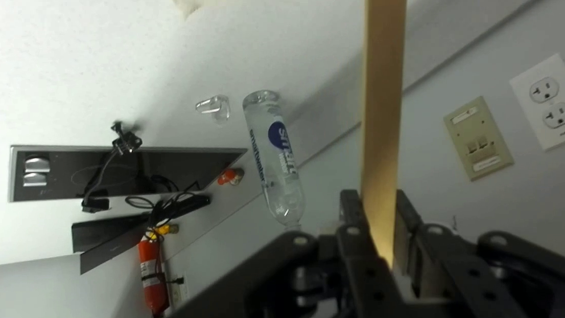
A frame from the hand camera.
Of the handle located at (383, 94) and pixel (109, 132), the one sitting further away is pixel (109, 132).
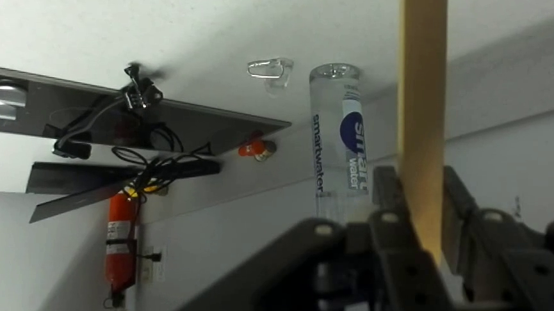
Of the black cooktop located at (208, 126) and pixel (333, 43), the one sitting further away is the black cooktop located at (208, 126).
